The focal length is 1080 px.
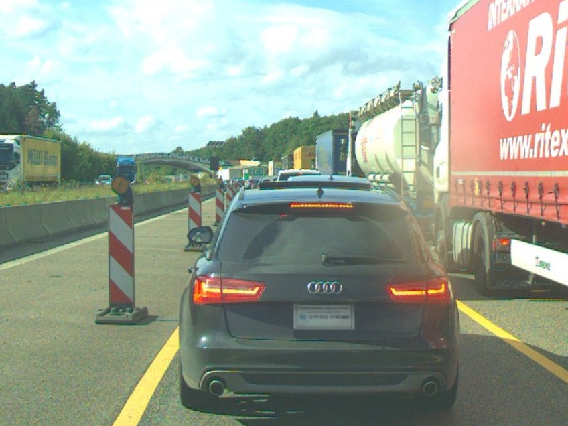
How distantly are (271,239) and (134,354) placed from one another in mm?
3210

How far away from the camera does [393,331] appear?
637 cm

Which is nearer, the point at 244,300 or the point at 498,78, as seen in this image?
the point at 244,300

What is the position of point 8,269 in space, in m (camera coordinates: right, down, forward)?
(-4.53, 0.88, 17.94)

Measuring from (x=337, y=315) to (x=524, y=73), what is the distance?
6466 millimetres

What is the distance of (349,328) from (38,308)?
7107 millimetres

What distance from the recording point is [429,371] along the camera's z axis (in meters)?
6.42

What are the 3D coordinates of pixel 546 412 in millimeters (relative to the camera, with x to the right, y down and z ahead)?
(1730, 1257, 7142)

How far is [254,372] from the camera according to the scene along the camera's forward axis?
20.7 feet

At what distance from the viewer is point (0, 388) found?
791 centimetres

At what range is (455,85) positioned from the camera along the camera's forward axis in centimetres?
1696

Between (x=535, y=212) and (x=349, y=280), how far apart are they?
5.73m

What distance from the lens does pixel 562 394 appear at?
25.5 feet

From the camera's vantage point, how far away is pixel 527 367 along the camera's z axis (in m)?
8.95

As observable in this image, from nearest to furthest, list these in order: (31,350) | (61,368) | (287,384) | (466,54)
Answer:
(287,384), (61,368), (31,350), (466,54)

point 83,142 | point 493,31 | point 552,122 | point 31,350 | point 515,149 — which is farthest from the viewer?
point 493,31

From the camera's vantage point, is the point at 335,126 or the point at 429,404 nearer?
the point at 429,404

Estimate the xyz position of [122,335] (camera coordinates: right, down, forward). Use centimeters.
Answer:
(-160, 115, 1076)

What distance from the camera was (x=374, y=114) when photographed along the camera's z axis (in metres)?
34.3

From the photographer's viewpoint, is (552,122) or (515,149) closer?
(552,122)

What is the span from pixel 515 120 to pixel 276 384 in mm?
7079

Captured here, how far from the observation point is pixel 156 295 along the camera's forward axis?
14.3 meters

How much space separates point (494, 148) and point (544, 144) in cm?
255
